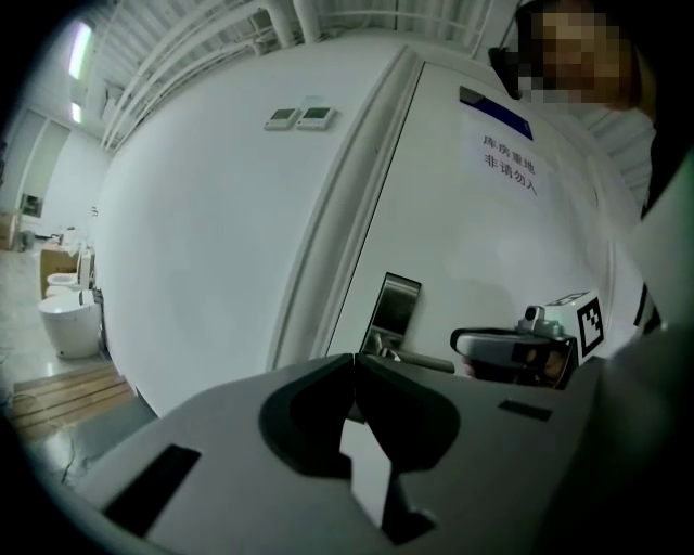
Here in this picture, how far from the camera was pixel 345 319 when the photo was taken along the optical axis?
31.2 cm

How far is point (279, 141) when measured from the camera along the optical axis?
1.148 feet

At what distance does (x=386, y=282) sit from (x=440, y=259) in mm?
120

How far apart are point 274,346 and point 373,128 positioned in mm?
523

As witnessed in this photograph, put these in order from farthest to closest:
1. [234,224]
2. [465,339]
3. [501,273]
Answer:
[234,224], [501,273], [465,339]

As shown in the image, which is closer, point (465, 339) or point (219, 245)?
point (465, 339)

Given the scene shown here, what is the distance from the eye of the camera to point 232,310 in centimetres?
33.1

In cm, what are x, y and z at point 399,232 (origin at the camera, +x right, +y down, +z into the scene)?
(9.9, -8.6, 31.1)

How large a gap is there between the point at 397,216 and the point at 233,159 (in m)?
0.49

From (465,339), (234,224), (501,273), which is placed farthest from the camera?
(234,224)

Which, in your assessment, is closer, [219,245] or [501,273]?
[501,273]

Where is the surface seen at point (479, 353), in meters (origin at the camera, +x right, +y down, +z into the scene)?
(0.130, 0.078, 0.129)

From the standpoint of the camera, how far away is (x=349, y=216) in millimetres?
309

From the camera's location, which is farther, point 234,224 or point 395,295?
point 234,224

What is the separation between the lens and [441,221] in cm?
30.2

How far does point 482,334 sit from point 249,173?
0.56 meters

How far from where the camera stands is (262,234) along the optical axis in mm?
333

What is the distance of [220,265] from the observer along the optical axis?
0.34 meters

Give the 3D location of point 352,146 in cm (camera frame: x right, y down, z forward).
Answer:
(0.8, -27.8, 29.9)

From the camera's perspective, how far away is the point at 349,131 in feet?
0.98

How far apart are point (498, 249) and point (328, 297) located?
381 millimetres

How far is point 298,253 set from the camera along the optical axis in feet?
0.98

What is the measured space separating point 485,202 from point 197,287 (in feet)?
2.46
